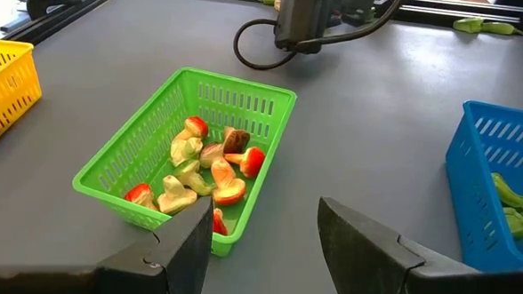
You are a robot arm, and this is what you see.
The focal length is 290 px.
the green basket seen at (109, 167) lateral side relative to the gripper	Left.
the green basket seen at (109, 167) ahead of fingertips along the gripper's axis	9.3 centimetres.
